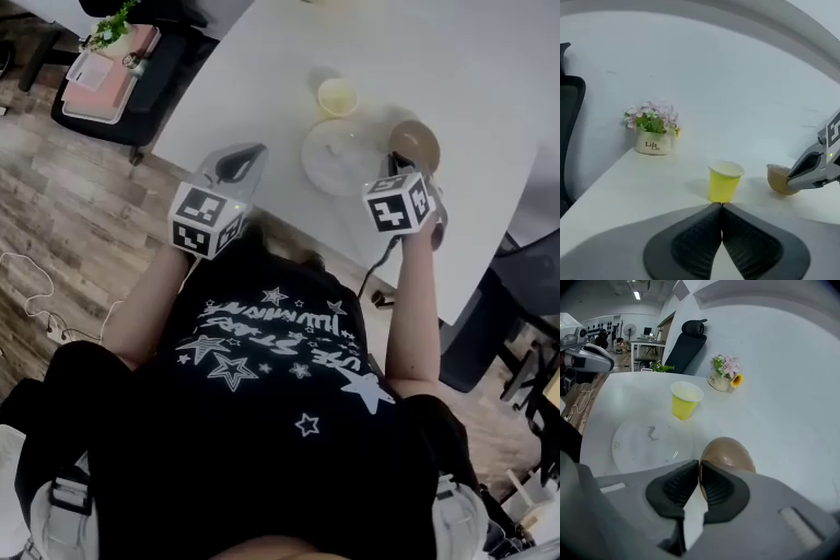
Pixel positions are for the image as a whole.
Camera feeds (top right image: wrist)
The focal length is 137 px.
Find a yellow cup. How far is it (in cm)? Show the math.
Position in the image: (725, 181)
Opposite edges: (709, 182), (738, 182)
Apparent size = 738 - 709 = 29 px
Physical size ≈ 5.7 cm
Distance from the camera = focal length × physical size / apparent size = 137 × 5.7 / 29 = 26.9 cm
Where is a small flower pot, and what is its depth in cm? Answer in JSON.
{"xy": [653, 129], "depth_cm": 43.3}
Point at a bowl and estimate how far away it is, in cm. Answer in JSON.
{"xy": [779, 179], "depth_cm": 29.5}
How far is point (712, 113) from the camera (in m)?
0.597
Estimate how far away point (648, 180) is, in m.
0.290
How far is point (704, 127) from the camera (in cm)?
60.0
